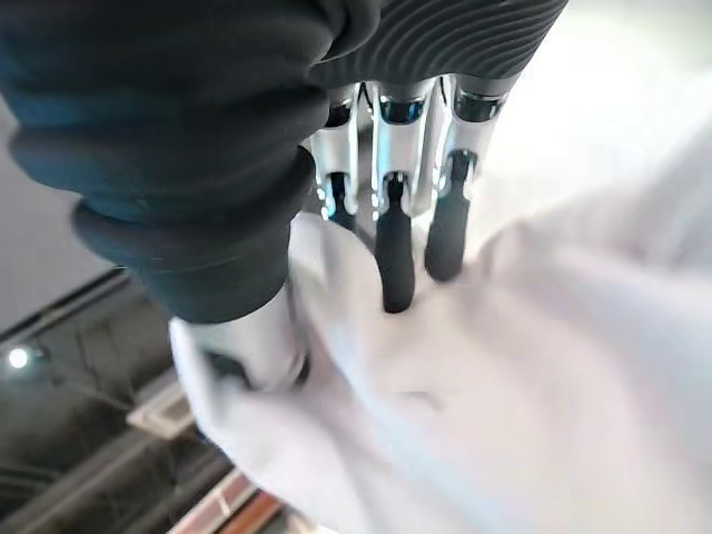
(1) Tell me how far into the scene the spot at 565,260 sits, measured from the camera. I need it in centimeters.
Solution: It's 12.1 cm away.
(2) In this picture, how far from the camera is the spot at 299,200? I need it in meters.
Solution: 0.073 m, roughly.
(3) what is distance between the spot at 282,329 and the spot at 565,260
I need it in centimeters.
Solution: They're about 9.9 cm apart.
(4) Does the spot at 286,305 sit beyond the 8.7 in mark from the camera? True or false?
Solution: false
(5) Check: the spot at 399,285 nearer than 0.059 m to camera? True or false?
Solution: false
